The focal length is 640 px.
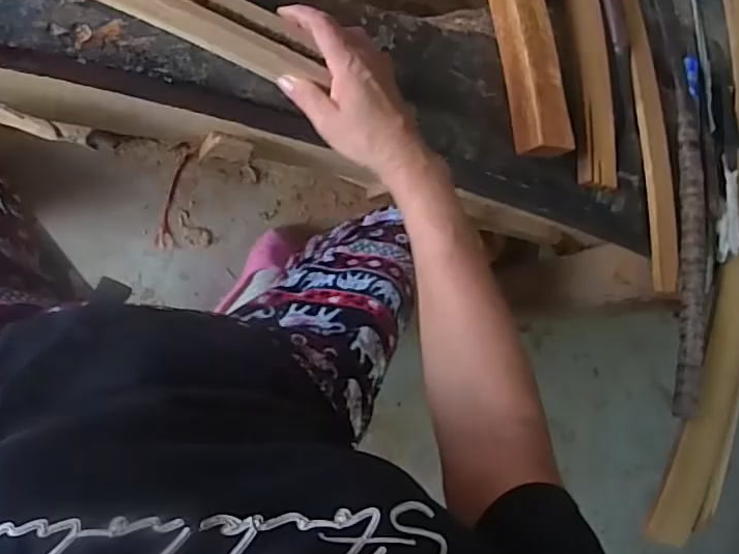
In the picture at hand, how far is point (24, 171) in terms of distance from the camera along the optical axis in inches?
40.58

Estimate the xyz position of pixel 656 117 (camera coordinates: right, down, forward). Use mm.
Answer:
(353, -172, 686)

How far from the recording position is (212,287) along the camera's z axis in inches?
45.12

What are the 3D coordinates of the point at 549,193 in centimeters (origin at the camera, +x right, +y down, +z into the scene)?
(18.7, -7.9, 63.0)

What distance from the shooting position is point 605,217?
2.153ft

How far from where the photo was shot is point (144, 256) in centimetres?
109.4

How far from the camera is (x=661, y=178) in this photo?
682 millimetres

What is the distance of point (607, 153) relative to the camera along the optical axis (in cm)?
63.0

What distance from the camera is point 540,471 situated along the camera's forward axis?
37.4cm

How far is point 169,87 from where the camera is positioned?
0.478 meters

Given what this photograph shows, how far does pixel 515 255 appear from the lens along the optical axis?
1266mm
